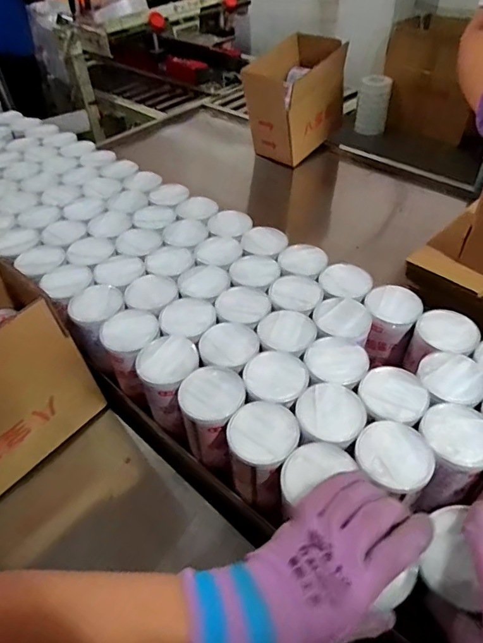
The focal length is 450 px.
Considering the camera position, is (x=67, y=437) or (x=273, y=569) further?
(x=67, y=437)

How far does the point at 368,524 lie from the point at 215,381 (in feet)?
0.63

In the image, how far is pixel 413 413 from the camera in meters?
0.42

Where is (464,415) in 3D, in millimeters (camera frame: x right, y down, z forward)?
(203, 86, 413)

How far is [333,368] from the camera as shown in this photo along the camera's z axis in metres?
0.46

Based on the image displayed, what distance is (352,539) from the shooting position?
30.2cm

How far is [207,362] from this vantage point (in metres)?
0.47

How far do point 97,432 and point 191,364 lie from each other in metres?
0.20

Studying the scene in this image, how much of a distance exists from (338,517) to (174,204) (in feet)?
1.68

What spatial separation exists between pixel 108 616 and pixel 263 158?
966mm

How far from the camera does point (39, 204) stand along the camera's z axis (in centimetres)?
69.4

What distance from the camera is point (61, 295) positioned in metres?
0.54

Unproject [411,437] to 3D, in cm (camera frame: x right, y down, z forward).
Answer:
(14.9, 10.2, 39.7)

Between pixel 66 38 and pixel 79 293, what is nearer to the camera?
pixel 79 293

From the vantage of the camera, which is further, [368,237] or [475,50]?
[368,237]

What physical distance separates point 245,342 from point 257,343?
0.043 feet

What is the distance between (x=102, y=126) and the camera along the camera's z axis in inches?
69.84

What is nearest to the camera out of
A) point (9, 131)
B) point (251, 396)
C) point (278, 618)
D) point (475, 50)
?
point (278, 618)

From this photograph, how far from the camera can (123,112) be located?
64.86 inches

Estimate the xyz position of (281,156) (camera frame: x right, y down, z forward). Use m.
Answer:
(0.091, -0.374, 1.029)

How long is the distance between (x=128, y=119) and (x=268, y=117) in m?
0.86

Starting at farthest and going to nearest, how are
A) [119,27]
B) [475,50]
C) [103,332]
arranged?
[119,27], [475,50], [103,332]

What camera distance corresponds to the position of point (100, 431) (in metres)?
0.58
